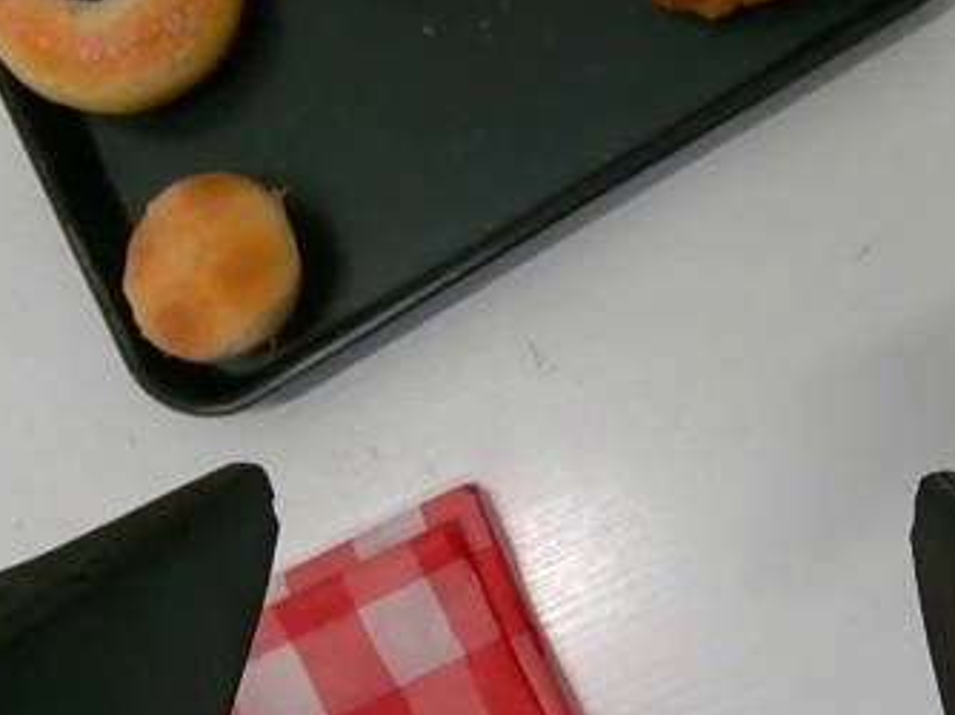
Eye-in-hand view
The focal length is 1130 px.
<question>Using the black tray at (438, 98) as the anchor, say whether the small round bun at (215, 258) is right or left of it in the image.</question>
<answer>left</answer>
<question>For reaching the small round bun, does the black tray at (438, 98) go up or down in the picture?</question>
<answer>down</answer>
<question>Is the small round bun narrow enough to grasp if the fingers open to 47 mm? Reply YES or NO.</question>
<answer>NO.</answer>
